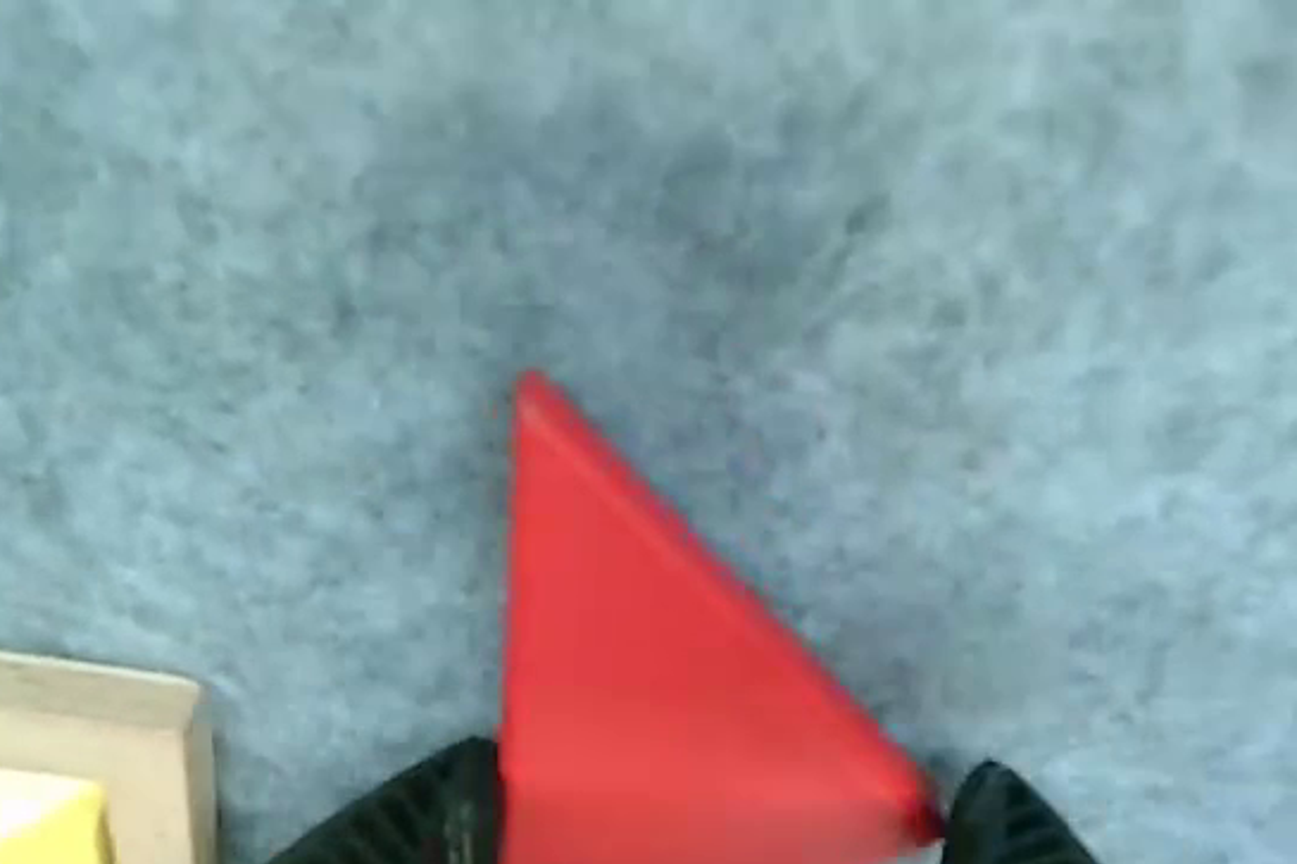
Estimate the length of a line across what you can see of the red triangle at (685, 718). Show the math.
Real size: about 3.7 cm
Edges: (504, 711), (878, 726)
Apparent size = sqrt((878 - 504)^2 + (726 - 711)^2) = 374 px
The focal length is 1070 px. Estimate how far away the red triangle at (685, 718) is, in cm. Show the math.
Distance = focal length * real size / apparent size = 1070 * 3.7 / 374 = 10.6 cm
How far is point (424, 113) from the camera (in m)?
0.08
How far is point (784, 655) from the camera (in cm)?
10.0
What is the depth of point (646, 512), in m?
0.09
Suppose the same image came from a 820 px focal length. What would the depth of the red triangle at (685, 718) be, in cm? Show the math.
Distance = focal length * real size / apparent size = 820 * 3.7 / 374 = 8.1 cm
